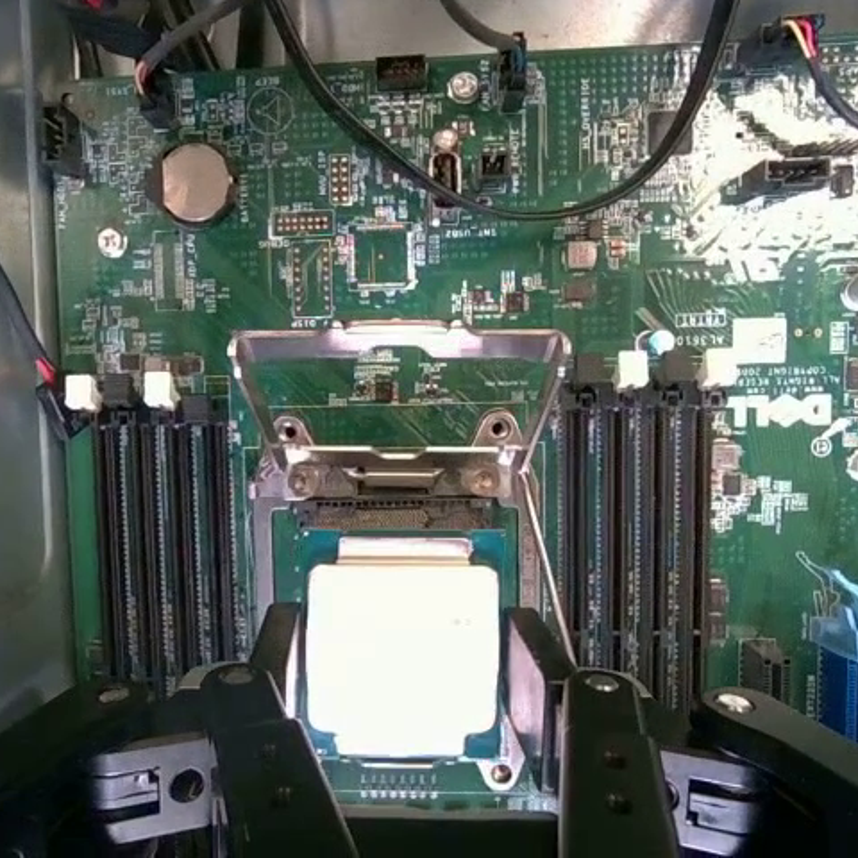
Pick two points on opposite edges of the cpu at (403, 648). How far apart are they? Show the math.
True span ~ 3.8 cm
Edge pixels: (403, 563), (403, 757)
Apparent span = 757 - 563 = 194 px
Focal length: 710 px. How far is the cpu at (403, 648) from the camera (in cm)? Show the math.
Depth = focal length * true span / apparent span = 710 * 3.8 / 194 = 13.9 cm
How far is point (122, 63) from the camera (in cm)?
20.3
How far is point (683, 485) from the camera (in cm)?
18.1
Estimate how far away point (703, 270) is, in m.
0.180
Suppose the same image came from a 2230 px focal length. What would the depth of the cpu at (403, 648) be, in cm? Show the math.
Depth = focal length * true span / apparent span = 2230 * 3.8 / 194 = 43.7 cm
